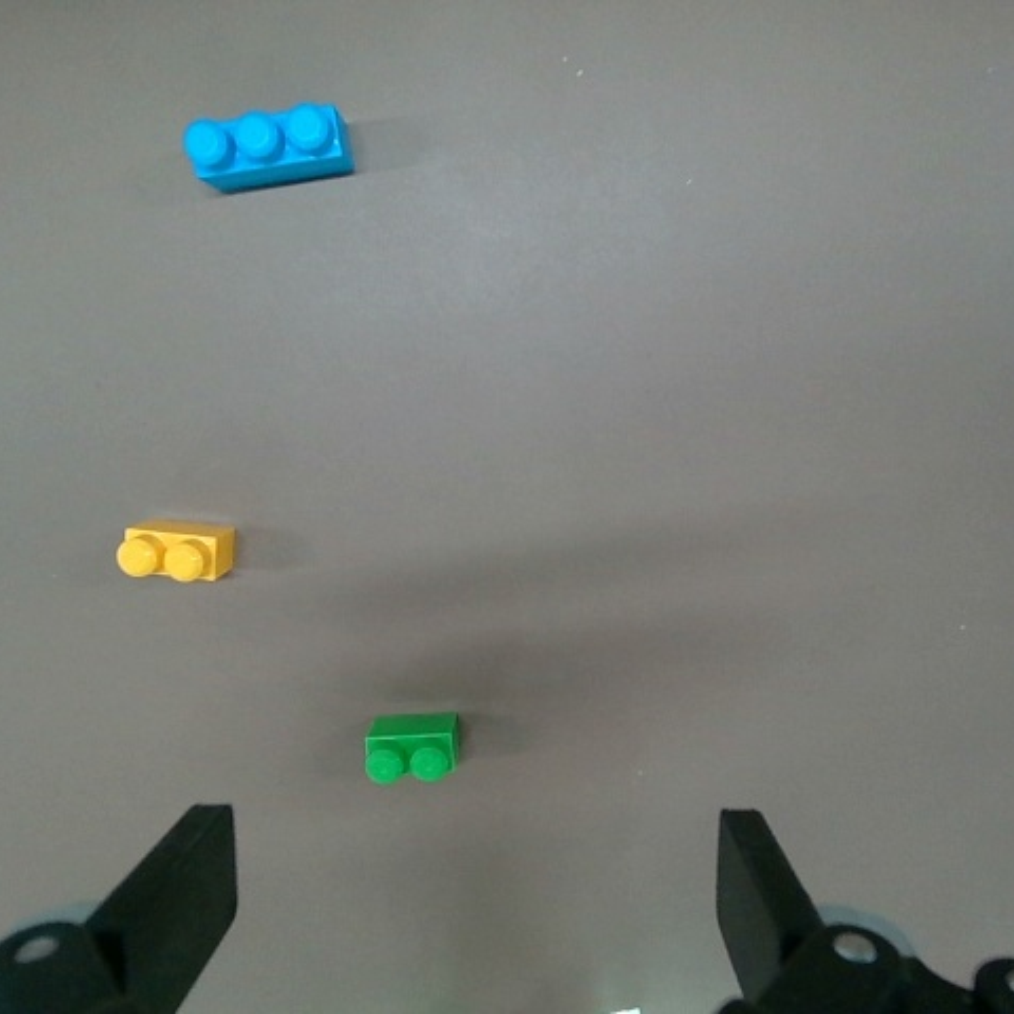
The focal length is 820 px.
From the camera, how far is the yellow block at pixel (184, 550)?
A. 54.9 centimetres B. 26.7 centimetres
A.
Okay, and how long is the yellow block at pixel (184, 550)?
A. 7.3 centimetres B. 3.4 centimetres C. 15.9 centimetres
A.
